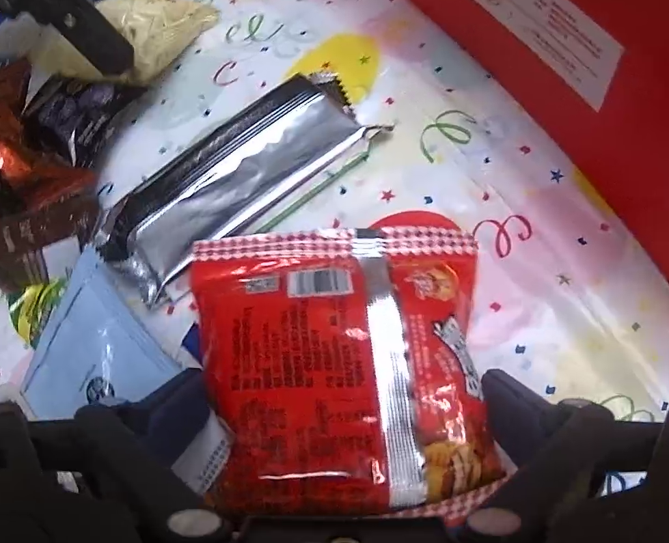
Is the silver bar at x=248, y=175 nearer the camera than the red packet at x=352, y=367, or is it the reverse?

red packet

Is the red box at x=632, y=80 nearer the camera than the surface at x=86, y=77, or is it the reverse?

red box at x=632, y=80

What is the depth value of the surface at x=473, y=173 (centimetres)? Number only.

20

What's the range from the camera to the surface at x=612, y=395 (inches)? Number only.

6

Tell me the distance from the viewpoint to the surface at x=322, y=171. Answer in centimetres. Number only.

19

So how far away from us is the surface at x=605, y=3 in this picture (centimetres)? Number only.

12

